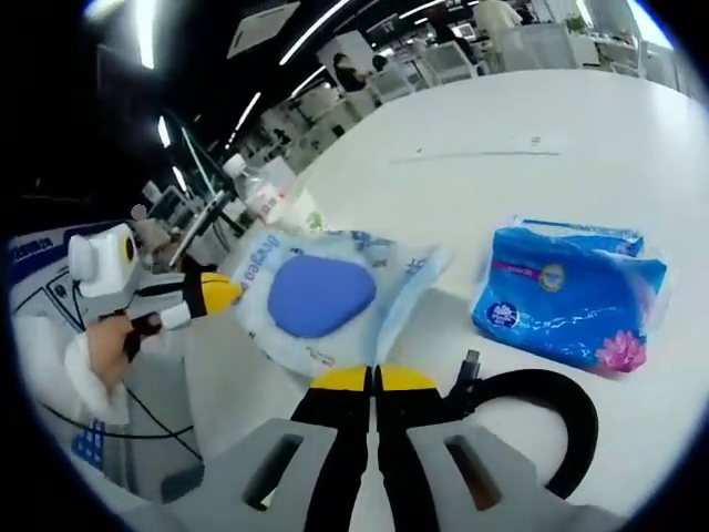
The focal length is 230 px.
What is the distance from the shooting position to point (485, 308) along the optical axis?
0.14 meters

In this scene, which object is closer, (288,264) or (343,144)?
(288,264)

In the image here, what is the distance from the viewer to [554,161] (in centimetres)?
18.9

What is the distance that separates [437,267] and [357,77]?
12.384ft

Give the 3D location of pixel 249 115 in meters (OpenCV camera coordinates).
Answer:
(-2.557, -3.088, 3.909)

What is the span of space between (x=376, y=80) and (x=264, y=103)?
3.05 meters

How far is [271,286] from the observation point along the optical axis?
21.2cm

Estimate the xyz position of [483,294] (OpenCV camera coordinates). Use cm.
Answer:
(7.9, 2.4, 14.7)

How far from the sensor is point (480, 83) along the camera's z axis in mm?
516

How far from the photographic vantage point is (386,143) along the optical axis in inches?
19.27

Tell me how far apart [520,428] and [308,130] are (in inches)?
209.40

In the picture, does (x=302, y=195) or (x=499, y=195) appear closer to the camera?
(x=499, y=195)

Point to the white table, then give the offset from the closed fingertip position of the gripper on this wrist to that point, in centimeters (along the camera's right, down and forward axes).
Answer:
[532, 144], offset (20.6, -20.6, 9.9)

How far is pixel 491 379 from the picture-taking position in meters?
0.11

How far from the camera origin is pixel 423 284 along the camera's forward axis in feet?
0.45

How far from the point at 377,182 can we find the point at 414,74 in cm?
314.8

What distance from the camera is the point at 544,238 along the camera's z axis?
4.55 inches

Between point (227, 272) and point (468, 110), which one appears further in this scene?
point (227, 272)

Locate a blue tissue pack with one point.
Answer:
(571, 294)

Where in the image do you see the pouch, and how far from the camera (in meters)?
(328, 294), 0.172 meters
